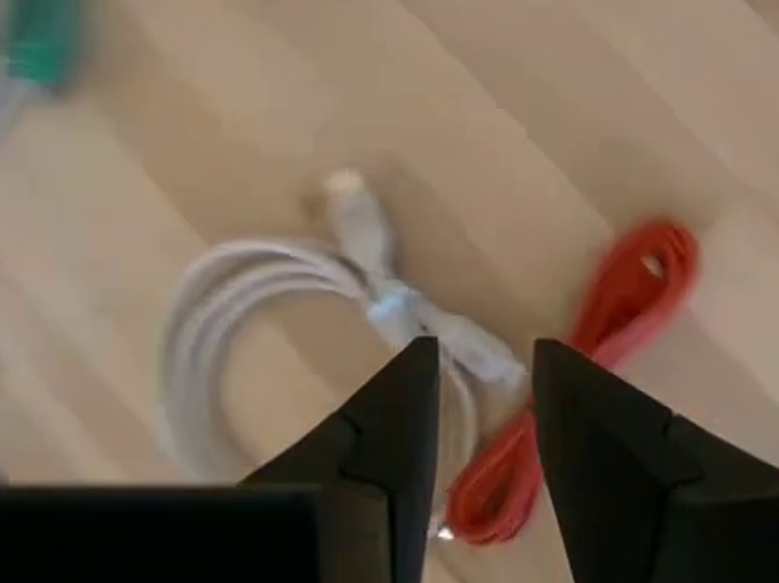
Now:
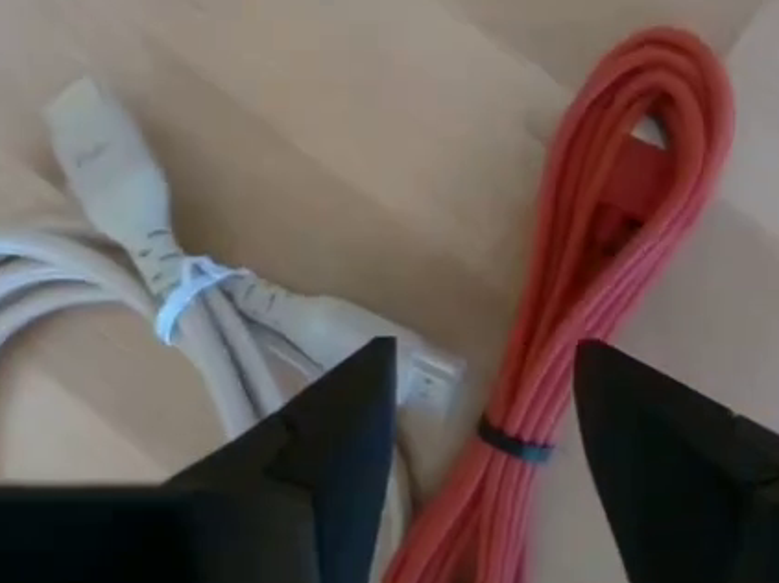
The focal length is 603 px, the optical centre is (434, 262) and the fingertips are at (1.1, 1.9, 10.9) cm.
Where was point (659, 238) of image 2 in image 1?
[647, 322]
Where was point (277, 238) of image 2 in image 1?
[437, 277]
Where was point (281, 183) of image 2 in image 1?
[447, 247]
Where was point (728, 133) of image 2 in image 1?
[695, 277]
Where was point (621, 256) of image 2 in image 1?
[626, 328]
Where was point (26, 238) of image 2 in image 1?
[296, 248]
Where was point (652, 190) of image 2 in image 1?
[649, 297]
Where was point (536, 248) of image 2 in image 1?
[581, 313]
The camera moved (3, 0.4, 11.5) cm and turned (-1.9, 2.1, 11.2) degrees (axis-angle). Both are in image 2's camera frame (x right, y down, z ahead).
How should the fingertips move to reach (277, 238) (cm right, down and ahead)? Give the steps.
In image 1: (437, 277)
Lens distortion: small
Without the rotation = (437, 277) rotated by (1.9, -2.1, -11.2) degrees = (416, 258)
Parallax in x = 416 - 277 = 139 px
Pixels from centre = 416 - 434 = -18 px
Depth = (focal length * move right - pixels from centre * move ahead) / parallax = (603 * 3 - (-18) * 11.5) / 139 = (1809 - (-207)) / 139 = 2016 / 139 = 14.5 cm
Right of the camera = (x - centre x) * depth / focal length = (277 - 434) * 14.5 / 603 = -3.8 cm
Down from the camera = (y - centre y) * depth / focal length = (238 - 262) * 14.5 / 603 = -0.6 cm
From the fingertips = (right, down, depth) - fingertips = (-3.8, -0.6, 14.5) - (1.1, 1.9, 10.9) = (-4.9, -2.5, 3.6) cm
Between the fingers? no
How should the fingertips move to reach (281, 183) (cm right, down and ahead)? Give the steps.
In image 1: (447, 247)
Lens distortion: small
Without the rotation = (447, 247) rotated by (1.9, -2.1, -11.2) degrees = (420, 227)
Parallax in x = 420 - 281 = 139 px
Pixels from centre = 420 - 434 = -14 px
Depth = (focal length * move right - pixels from centre * move ahead) / parallax = (603 * 3 - (-14) * 11.5) / 139 = (1809 - (-161)) / 139 = 1970 / 139 = 14.2 cm
Right of the camera = (x - centre x) * depth / focal length = (281 - 434) * 14.2 / 603 = -3.6 cm
Down from the camera = (y - centre y) * depth / focal length = (183 - 262) * 14.2 / 603 = -1.9 cm
From the fingertips = (right, down, depth) - fingertips = (-3.6, -1.9, 14.2) - (1.1, 1.9, 10.9) = (-4.7, -3.8, 3.3) cm
Between the fingers? no
